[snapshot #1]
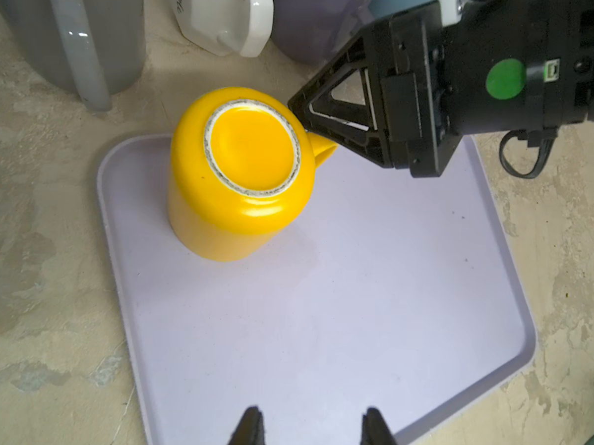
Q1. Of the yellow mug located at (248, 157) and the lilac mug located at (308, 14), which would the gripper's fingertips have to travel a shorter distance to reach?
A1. The yellow mug.

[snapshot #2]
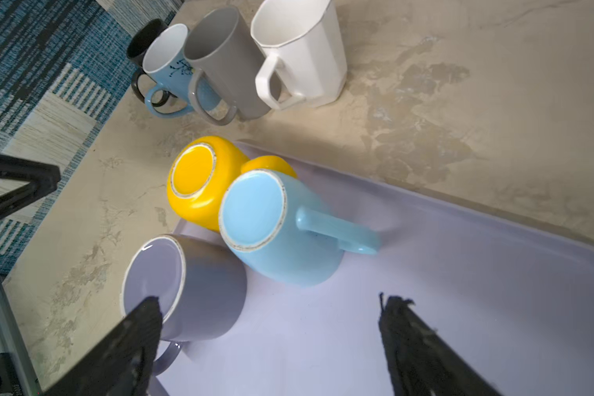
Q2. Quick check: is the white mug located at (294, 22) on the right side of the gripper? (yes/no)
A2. Yes.

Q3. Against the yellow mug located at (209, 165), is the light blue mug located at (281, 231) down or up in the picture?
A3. Down.

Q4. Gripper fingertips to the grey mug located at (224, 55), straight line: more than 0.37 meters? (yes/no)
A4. No.

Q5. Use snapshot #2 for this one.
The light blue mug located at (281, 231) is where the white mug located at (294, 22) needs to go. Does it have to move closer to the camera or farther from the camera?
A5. Closer.

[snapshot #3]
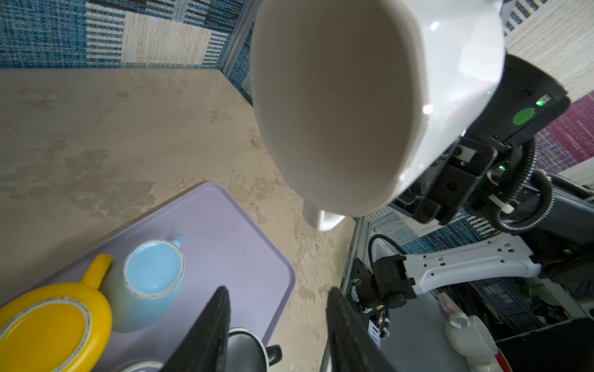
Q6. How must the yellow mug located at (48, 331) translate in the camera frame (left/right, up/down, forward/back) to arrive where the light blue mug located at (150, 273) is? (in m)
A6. 0.045 meters right, then 0.020 meters up, then 0.054 meters forward.

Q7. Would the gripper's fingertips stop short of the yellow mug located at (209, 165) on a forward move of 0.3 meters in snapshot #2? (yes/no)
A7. No.

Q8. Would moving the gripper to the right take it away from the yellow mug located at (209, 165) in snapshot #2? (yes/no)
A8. Yes.

